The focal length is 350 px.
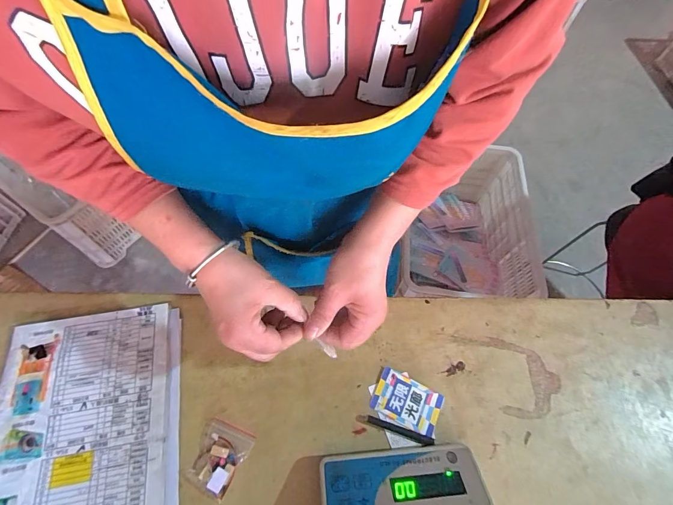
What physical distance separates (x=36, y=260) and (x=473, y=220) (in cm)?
177.1

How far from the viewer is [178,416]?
45.1 cm

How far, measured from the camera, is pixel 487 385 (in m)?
0.491

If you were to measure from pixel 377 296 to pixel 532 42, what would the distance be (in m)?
0.241

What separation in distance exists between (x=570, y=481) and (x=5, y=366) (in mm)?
759

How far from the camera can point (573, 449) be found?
18.00 inches

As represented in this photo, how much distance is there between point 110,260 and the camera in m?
1.333

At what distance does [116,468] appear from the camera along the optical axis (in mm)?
421

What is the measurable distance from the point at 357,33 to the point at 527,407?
20.28 inches

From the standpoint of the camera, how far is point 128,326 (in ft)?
1.644

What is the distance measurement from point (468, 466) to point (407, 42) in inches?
17.51

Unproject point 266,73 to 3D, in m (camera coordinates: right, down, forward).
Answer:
(-0.035, -0.090, 0.173)

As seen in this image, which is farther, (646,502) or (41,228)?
(41,228)

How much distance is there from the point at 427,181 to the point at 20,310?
1.993ft

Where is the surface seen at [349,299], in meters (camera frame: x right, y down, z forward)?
(0.013, 0.046, 0.344)

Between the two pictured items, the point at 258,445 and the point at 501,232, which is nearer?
the point at 258,445

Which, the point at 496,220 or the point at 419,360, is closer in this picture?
the point at 419,360

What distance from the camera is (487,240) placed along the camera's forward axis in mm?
1424

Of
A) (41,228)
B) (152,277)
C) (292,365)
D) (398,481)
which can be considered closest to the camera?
(398,481)

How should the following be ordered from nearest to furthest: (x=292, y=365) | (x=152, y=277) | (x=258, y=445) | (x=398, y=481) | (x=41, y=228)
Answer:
(x=398, y=481), (x=258, y=445), (x=292, y=365), (x=152, y=277), (x=41, y=228)

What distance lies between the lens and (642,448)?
0.461 meters

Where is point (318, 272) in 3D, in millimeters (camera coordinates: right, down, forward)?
(-26, 29, 498)

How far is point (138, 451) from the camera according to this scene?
0.430 m
